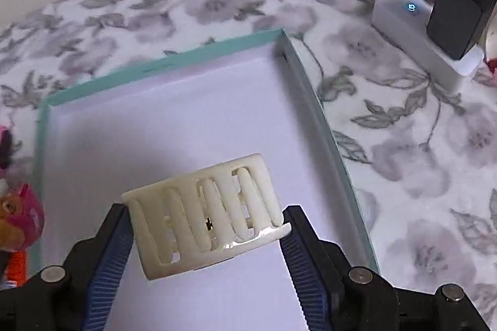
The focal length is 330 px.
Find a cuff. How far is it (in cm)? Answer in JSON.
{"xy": [205, 216], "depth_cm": 10.3}
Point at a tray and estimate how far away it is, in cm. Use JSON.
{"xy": [326, 132], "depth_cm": 22.2}
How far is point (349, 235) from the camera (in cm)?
19.6
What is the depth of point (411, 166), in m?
0.215
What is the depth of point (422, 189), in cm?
20.3
